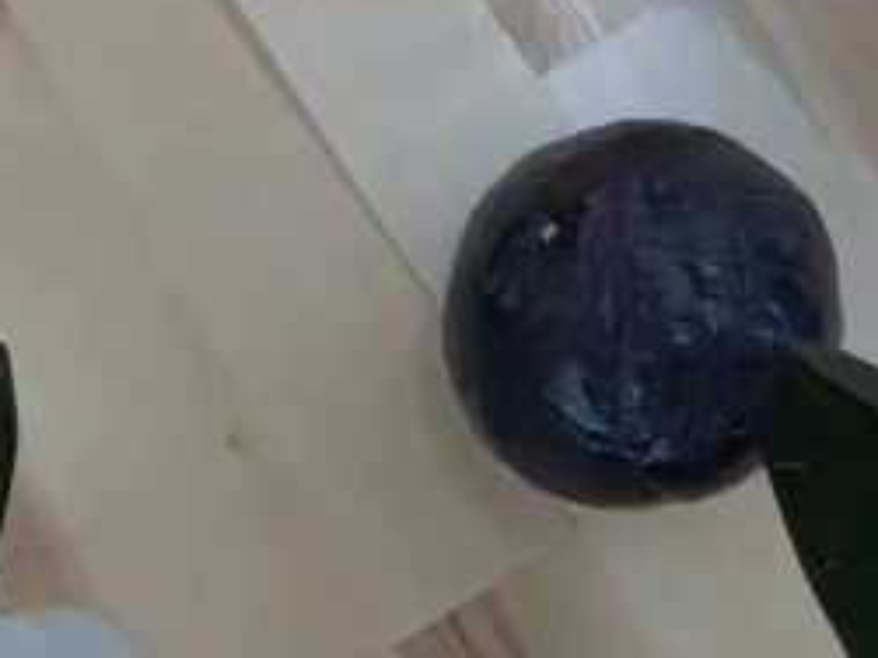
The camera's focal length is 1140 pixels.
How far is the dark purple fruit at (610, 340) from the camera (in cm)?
18.7
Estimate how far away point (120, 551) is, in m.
0.237
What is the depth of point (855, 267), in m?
0.223
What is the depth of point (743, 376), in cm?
17.2
